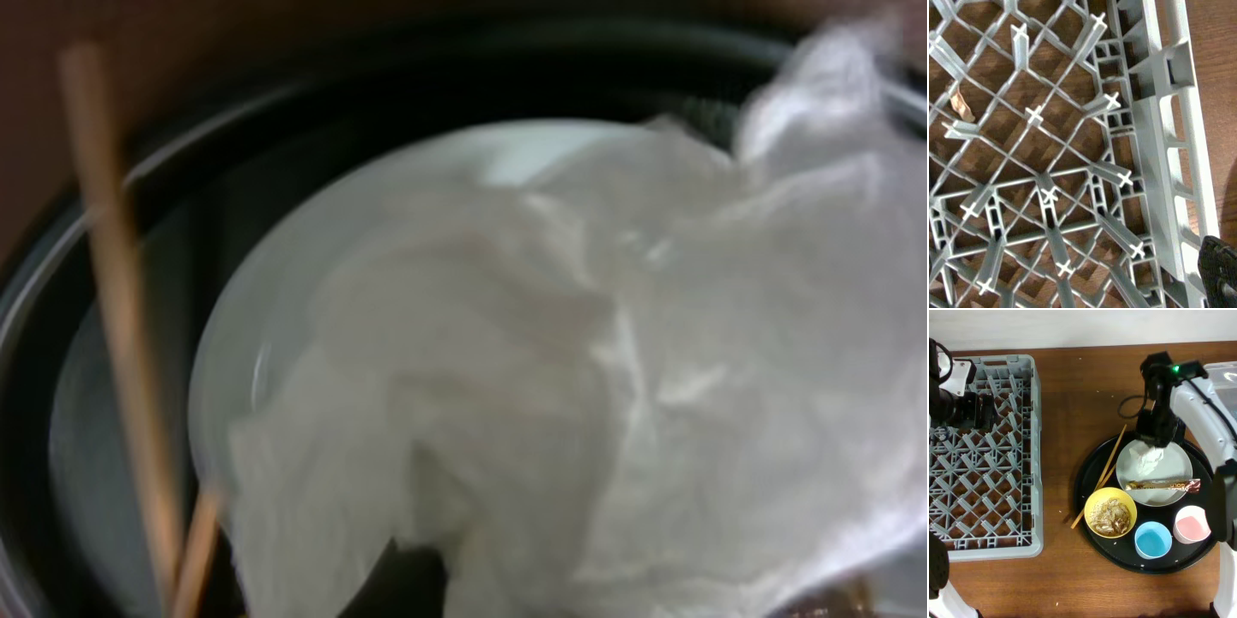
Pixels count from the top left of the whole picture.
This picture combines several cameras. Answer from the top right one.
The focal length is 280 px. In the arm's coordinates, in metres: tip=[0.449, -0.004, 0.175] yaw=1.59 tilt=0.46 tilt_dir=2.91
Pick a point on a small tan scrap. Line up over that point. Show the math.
Small tan scrap: pixel (963, 104)
Where the gripper would land: (1046, 195)
Offset right in the picture ≈ -0.076 m
Offset up in the picture ≈ 0.076 m
Picture right, in the arm's axes = (cos(yaw), sin(yaw)) = (cos(1.59), sin(1.59)) = (-0.019, 1.000)
Picture up, in the arm's axes = (-sin(yaw), cos(yaw)) = (-1.000, -0.019)
Move = offset right × picture right + offset up × picture up = -0.076 × (-0.019, 1.000) + 0.076 × (-1.000, -0.019) = (-0.075, -0.077) m
Target = tip + move = (0.449, -0.004) + (-0.075, -0.077) = (0.374, -0.081) m
Length of the move = √((-0.075)² + (-0.077)²) = 0.107 m
Lined up before moving (within 0.02 m)? 0.107 ≥ 0.02, so no
